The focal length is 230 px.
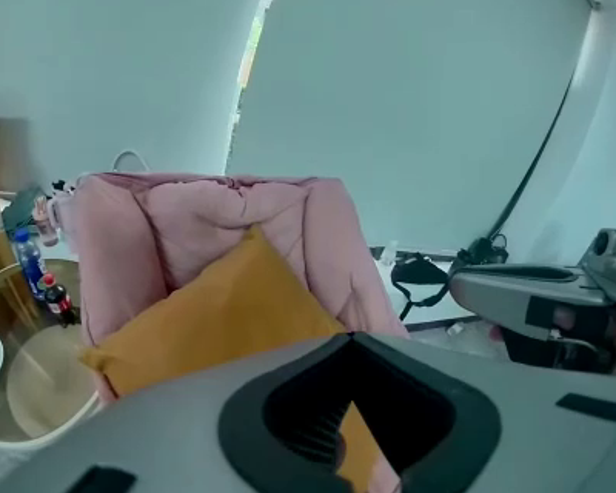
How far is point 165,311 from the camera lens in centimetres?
30.5

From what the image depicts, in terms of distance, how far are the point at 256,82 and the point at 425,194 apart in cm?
90.7

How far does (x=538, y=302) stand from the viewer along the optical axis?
0.284ft

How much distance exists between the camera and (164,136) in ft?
2.423

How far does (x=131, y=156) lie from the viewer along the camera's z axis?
75.2 cm

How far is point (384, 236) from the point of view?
3.780ft

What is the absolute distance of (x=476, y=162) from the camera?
98.3cm

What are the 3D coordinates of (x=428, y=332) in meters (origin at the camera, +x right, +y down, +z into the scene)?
(0.793, 0.594, 1.397)

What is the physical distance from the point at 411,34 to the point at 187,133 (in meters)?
0.898

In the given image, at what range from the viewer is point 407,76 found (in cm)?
68.9

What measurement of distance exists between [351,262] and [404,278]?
655mm

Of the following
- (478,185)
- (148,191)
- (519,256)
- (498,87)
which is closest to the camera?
(148,191)

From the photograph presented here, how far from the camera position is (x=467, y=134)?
2.876 feet

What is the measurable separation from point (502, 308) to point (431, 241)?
1320mm

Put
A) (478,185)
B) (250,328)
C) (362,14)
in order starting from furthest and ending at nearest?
(478,185), (362,14), (250,328)

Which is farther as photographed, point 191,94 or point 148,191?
point 191,94

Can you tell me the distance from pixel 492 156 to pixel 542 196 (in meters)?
0.575

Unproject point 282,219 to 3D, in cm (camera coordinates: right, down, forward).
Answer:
(-6.4, -6.7, 57.8)

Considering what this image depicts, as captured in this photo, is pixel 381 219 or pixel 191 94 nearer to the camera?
pixel 191 94

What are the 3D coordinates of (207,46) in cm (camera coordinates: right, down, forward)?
(-35.4, -63.2, 58.6)

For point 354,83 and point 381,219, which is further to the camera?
point 381,219

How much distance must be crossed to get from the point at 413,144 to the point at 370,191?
0.284 meters

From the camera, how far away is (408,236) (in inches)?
46.97
